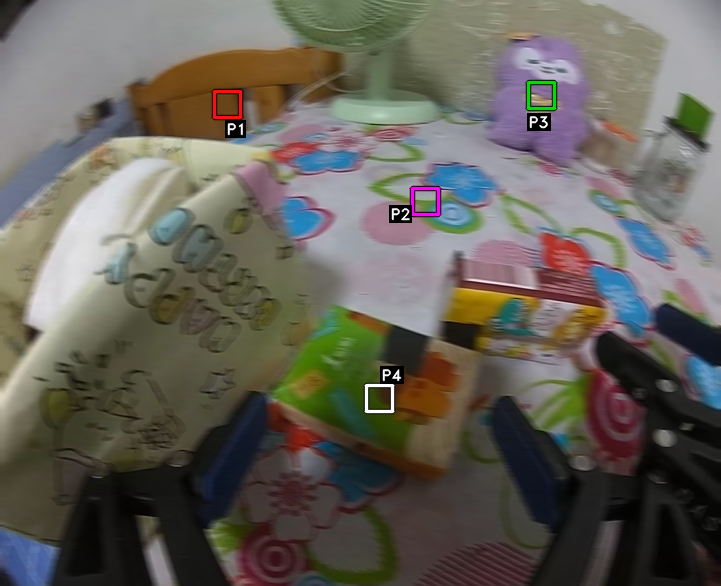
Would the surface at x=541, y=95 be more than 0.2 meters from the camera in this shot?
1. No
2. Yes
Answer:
2
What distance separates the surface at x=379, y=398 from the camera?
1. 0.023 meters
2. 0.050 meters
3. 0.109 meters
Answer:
3
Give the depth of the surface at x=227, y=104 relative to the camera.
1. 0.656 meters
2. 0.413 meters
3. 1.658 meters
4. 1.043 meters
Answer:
1
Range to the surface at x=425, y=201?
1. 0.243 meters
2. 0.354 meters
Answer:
1
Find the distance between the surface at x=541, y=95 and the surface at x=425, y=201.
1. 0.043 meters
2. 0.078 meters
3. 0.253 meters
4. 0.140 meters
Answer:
3
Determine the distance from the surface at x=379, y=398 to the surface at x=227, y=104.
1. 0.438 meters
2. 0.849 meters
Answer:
2
